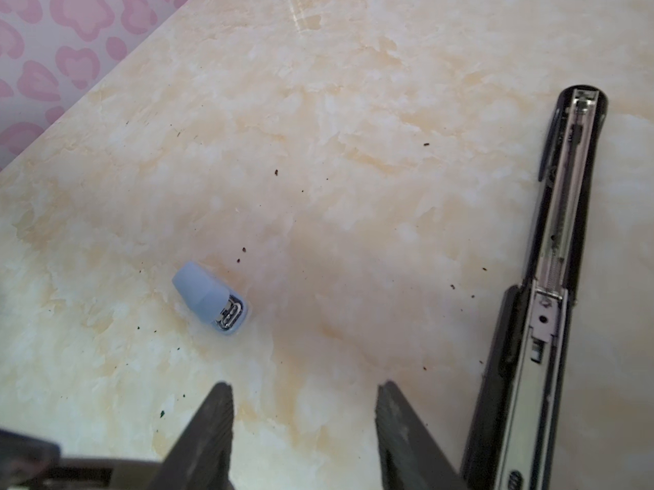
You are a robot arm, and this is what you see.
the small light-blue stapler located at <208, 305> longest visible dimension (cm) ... 6
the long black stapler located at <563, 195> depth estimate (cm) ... 20
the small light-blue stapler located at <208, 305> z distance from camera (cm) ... 23
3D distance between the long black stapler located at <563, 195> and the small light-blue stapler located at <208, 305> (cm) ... 23
